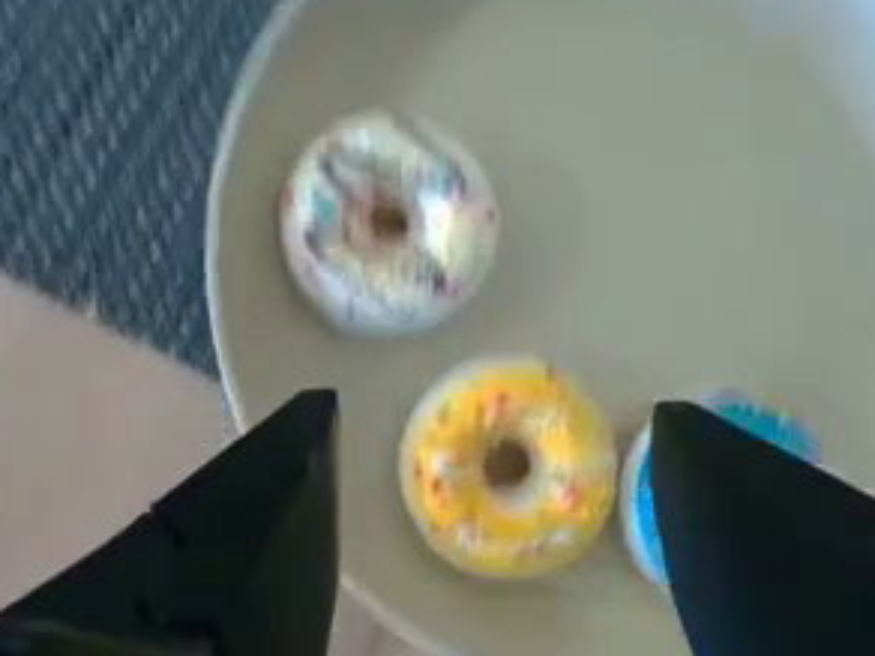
**Question:** how wide would u say the yellow donut is
I need it in millimetres. A rough figure will do.
**Answer:** about 49 millimeters

**Question:** I'd like the distance from the camera to the yellow donut. I need it in millimetres. A rough figure will do.
**Answer:** about 221 millimeters

